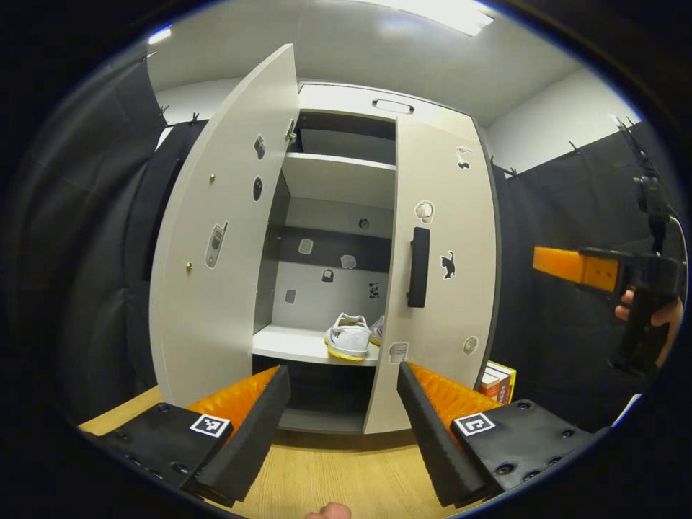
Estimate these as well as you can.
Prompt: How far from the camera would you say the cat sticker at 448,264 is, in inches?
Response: 16.1 in.

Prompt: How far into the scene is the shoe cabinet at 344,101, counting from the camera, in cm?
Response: 46.2 cm.

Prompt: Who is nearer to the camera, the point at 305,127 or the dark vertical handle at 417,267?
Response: The dark vertical handle at 417,267.

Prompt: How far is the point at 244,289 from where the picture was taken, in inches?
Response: 14.0 in.

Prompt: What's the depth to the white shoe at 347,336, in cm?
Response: 39.9 cm.

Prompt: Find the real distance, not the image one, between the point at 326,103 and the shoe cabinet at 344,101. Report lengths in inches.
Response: 1.9 in.

